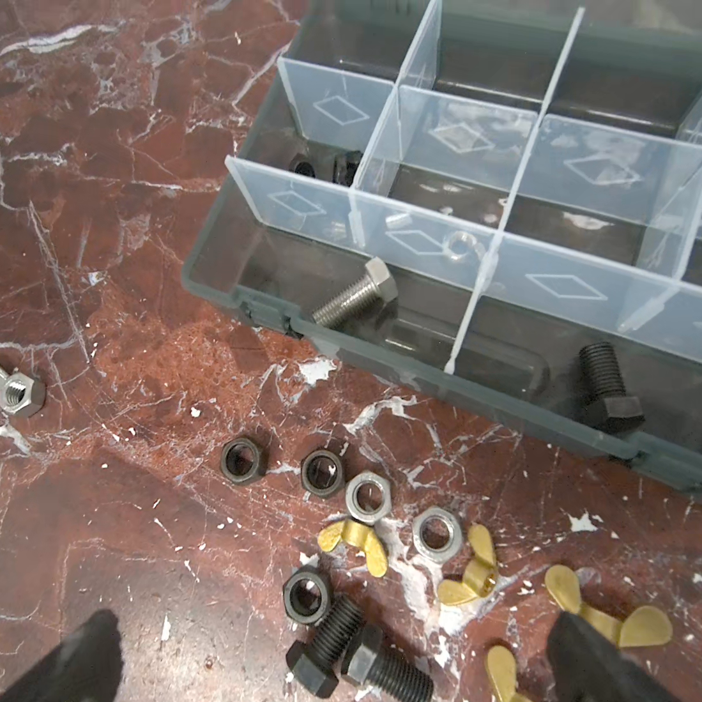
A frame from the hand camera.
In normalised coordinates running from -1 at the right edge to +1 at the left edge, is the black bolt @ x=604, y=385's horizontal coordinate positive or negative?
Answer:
Negative.
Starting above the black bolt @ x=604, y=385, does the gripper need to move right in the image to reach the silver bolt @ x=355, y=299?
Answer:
No.
